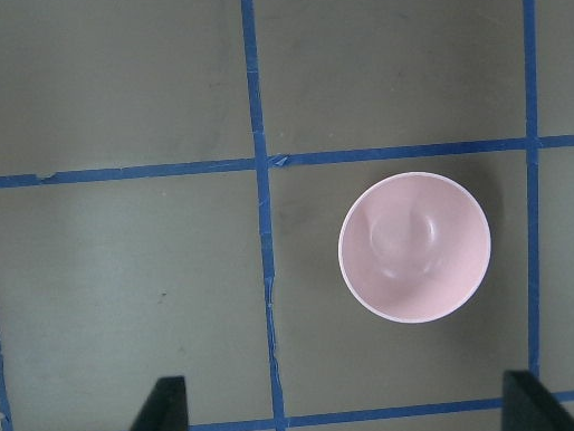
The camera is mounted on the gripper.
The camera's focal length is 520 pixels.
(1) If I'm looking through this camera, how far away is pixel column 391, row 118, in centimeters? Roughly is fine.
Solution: Approx. 43 centimeters
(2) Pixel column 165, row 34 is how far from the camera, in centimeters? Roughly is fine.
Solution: Approx. 42 centimeters
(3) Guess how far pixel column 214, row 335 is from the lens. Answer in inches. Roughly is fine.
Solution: Approx. 18 inches
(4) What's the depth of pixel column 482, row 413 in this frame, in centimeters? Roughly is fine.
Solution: Approx. 48 centimeters
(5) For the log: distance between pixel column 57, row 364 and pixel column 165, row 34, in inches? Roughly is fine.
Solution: Approx. 12 inches
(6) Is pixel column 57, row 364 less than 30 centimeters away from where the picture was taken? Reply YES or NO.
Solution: NO
